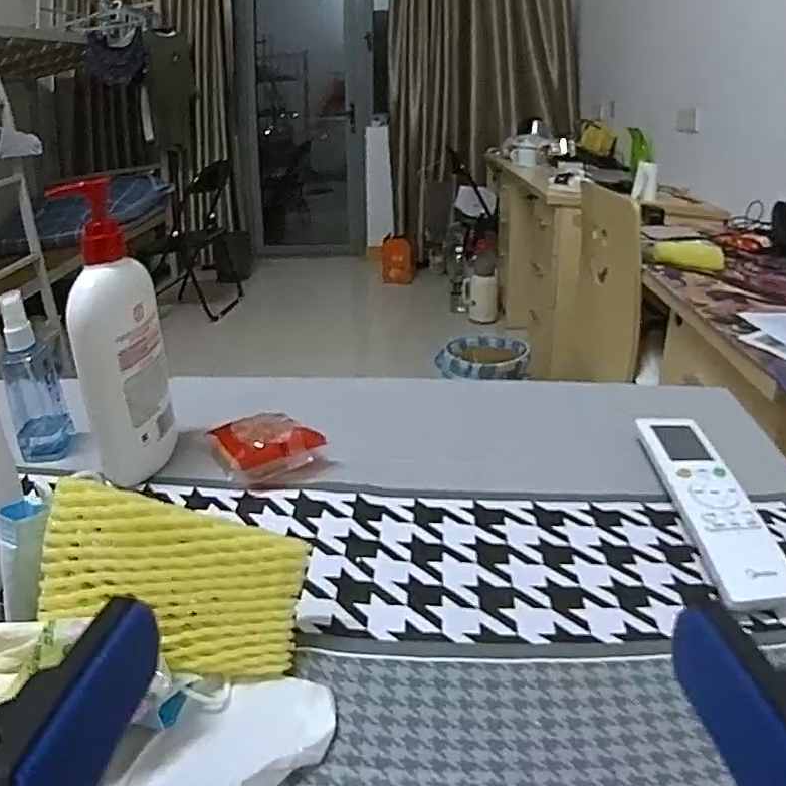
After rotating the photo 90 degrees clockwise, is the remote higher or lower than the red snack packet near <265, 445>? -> lower
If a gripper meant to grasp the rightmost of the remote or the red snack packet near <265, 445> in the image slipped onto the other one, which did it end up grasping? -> the red snack packet
